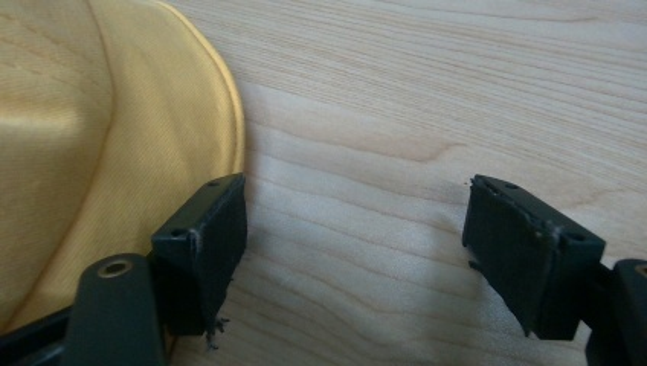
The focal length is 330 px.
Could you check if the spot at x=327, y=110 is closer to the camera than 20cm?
yep
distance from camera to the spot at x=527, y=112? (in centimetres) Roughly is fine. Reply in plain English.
In this image, the depth of the spot at x=527, y=112 is roughly 14cm.
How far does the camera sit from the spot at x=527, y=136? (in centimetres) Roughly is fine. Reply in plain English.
The spot at x=527, y=136 lies at roughly 13cm from the camera.
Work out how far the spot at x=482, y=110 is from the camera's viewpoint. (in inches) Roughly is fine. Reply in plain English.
The distance from the camera to the spot at x=482, y=110 is 5in.
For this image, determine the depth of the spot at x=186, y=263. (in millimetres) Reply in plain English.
The camera is separated from the spot at x=186, y=263 by 66mm.
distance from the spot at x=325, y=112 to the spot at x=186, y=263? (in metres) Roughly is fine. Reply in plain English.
The straight-line distance between the spot at x=325, y=112 and the spot at x=186, y=263 is 0.09m.
